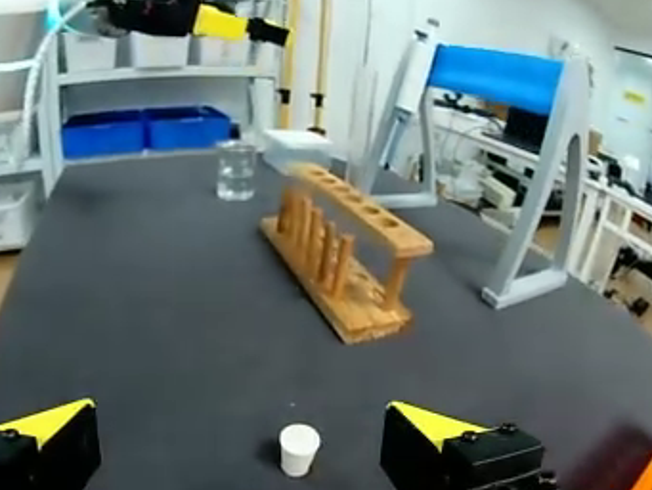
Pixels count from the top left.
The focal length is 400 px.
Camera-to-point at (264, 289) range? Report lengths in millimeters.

383 millimeters

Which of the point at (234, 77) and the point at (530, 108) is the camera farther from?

the point at (234, 77)

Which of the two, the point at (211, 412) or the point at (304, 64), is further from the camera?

the point at (304, 64)

